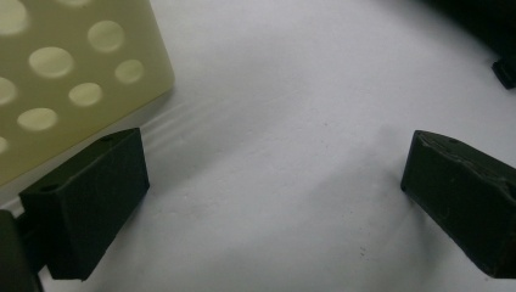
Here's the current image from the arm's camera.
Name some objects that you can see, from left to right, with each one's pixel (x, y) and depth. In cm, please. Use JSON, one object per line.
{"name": "yellow perforated plastic basket", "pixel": [69, 69], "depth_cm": 7.4}
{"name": "black object", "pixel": [74, 212], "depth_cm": 6.3}
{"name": "black object", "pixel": [471, 194], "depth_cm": 6.5}

